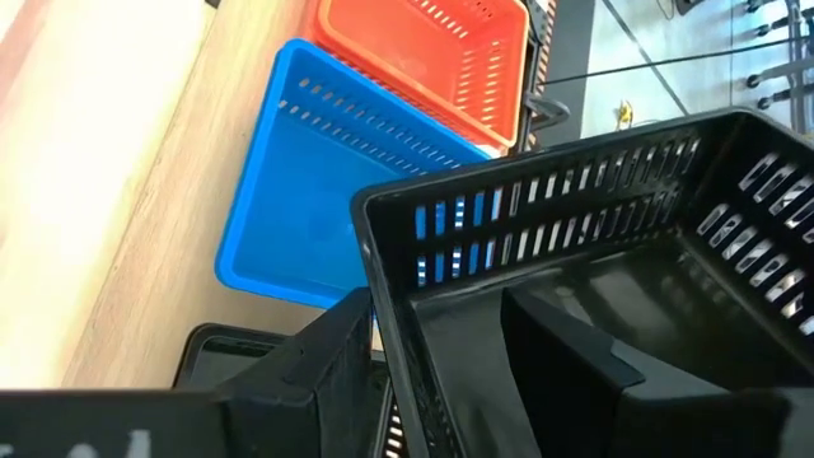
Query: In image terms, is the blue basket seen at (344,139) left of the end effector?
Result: Yes
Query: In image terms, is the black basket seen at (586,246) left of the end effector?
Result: No
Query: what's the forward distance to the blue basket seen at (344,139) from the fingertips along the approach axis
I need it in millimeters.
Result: I'd say 166 millimeters.
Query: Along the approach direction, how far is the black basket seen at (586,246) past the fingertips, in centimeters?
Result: Around 7.4 centimeters forward.
